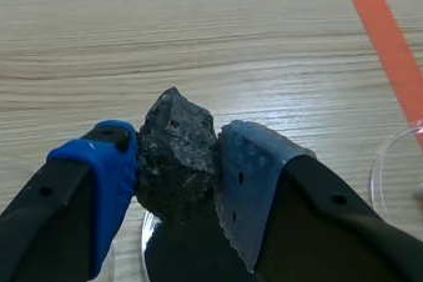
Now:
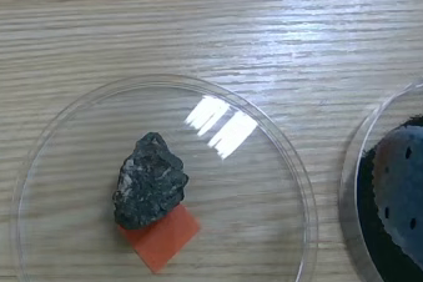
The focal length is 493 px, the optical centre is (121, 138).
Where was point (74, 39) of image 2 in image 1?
out of view
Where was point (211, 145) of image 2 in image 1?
hidden
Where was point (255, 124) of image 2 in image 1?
hidden
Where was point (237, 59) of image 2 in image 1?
hidden
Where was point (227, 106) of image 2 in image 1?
hidden
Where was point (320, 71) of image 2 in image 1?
hidden
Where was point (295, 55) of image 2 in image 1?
hidden
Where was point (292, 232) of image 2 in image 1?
out of view
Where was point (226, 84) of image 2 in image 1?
hidden
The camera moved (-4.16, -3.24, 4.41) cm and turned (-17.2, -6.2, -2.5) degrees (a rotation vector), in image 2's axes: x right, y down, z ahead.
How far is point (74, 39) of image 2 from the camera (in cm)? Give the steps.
Match in image 1: out of view, so can't triangulate
Depth by eye ≈ 17.2 cm
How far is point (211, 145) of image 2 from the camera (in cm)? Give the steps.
Match in image 1: hidden, so can't triangulate
Depth by eye ≈ 16.3 cm
